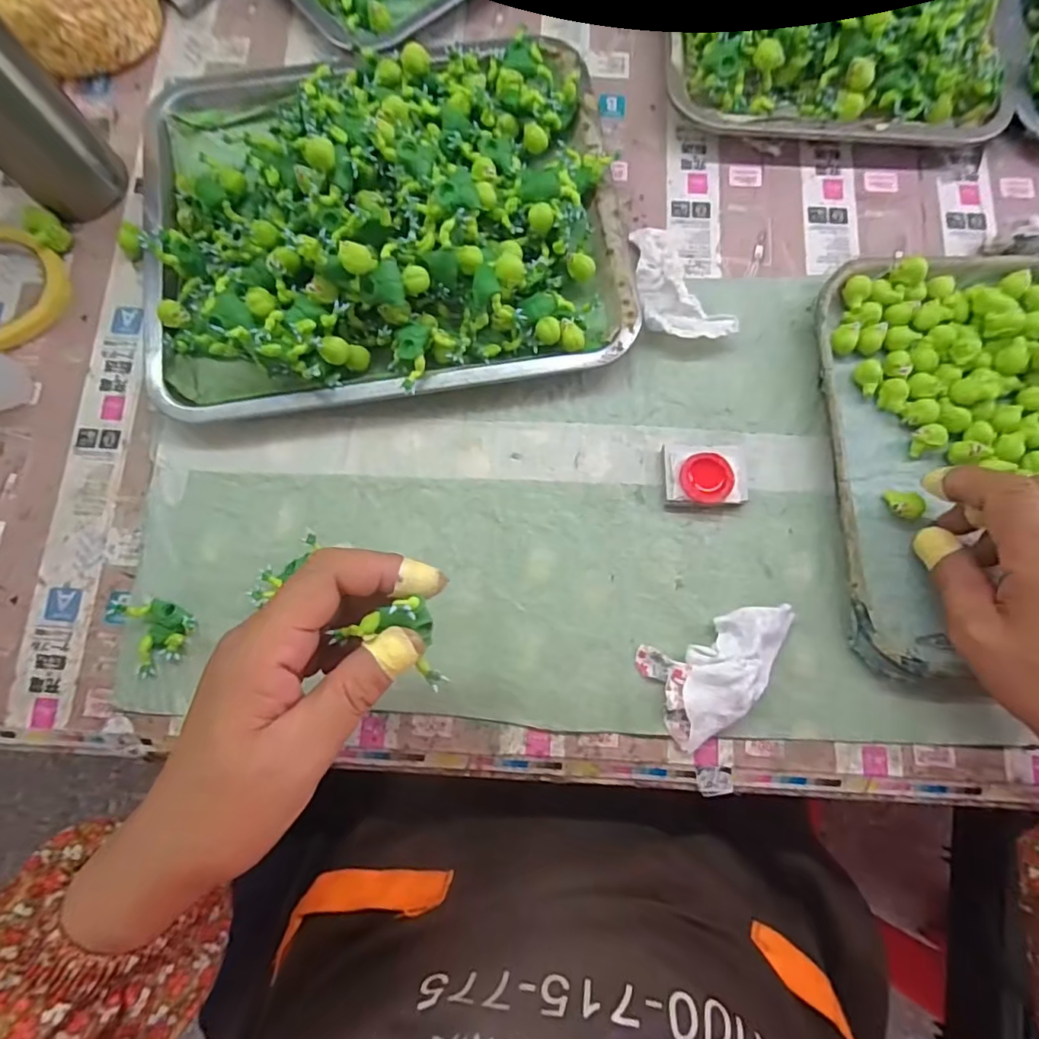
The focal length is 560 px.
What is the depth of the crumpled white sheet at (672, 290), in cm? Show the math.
Opposite edges: (631, 232), (716, 339)
Physical size ≈ 9.0 cm
Apparent size = √((716 − 631)² + (339 − 232)²) = 137 px
Depth = focal length × physical size ÷ apparent size = 560 × 9.0 ÷ 137 = 36.8 cm
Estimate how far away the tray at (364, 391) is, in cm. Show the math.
Opposite edges: (141, 272), (623, 206)
Physical size ≈ 30.9 cm
Apparent size = √((623 − 141)² + (272 − 206)²) = 486 px
Depth = focal length × physical size ÷ apparent size = 560 × 30.9 ÷ 486 = 35.6 cm
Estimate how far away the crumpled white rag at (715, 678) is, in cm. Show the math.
Opposite edges: (644, 677), (789, 605)
Physical size ≈ 9.3 cm
Apparent size = √((789 − 644)² + (677 − 605)²) = 162 px
Depth = focal length × physical size ÷ apparent size = 560 × 9.3 ÷ 162 = 32.1 cm
